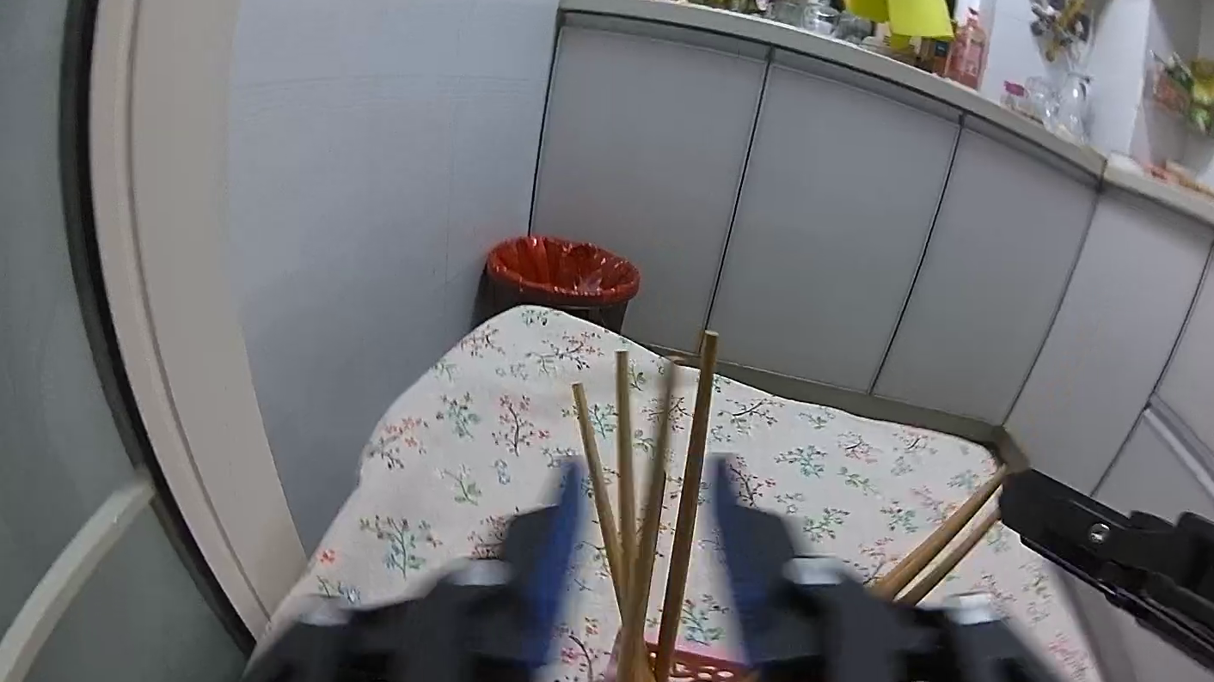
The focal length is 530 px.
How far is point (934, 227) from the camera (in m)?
0.923
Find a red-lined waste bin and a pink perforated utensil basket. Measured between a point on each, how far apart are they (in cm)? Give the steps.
Red-lined waste bin: at (592, 277), depth: about 95.1 cm
Pink perforated utensil basket: at (702, 672), depth: about 19.7 cm
Difference in the image plane: about 28.9 cm
Depth difference = 95.1 - 19.7 = 75.4 cm
Straight-line distance = sqrt(difference in the image plane^2 + depth difference^2) = sqrt(28.9^2 + 75.4^2) = 80.7 cm
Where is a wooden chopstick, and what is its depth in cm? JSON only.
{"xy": [683, 540], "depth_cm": 16.8}
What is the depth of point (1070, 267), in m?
0.896
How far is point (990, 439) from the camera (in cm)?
111.2
